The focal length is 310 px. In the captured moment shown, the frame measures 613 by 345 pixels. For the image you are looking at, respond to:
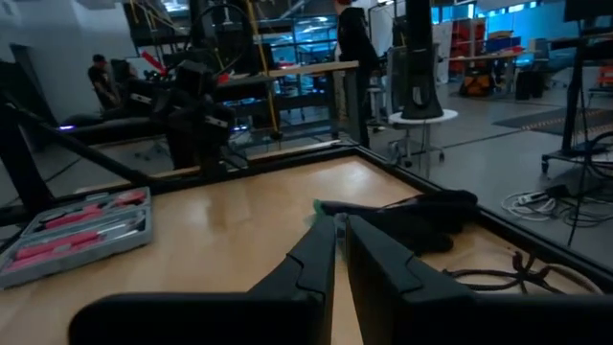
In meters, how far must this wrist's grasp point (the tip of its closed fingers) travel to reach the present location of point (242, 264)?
0.34

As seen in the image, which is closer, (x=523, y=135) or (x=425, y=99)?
(x=425, y=99)

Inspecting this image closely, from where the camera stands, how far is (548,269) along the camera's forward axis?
330 millimetres

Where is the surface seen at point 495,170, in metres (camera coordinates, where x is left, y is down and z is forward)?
(-1.669, -0.041, 2.772)

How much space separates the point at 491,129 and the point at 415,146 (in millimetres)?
1327

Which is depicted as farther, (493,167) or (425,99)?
(493,167)

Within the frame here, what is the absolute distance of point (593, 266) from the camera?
1.060 ft

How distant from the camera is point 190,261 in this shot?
44.4 centimetres

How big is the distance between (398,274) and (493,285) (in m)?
0.33

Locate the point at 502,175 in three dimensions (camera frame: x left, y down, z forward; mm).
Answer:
(-1635, 10, 2619)

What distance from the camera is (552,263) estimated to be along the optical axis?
34.7 centimetres

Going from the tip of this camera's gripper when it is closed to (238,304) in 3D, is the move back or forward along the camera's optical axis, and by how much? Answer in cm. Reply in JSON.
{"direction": "back", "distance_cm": 7.5}

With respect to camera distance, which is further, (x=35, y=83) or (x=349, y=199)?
(x=35, y=83)

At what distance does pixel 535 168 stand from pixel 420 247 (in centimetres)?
292.9

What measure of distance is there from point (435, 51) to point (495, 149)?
191.9cm

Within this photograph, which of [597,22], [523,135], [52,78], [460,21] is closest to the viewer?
[597,22]

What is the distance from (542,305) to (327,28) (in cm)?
495.1

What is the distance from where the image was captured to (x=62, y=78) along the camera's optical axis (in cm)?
484.8

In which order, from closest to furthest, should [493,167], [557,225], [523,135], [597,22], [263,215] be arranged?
[263,215], [557,225], [597,22], [493,167], [523,135]

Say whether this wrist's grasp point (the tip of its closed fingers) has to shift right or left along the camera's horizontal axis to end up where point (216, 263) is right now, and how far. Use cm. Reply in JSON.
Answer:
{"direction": "left", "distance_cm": 13.9}

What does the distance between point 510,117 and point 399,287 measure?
5371mm

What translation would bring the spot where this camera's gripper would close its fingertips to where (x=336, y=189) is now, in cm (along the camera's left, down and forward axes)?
(-4.4, 1.1, 52.3)

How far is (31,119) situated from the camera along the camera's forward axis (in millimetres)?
617

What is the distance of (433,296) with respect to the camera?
5.6 cm

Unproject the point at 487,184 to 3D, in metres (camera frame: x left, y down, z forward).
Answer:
(-1.445, 0.080, 2.518)

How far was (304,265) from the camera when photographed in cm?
6.8

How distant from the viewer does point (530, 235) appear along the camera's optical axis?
385 mm
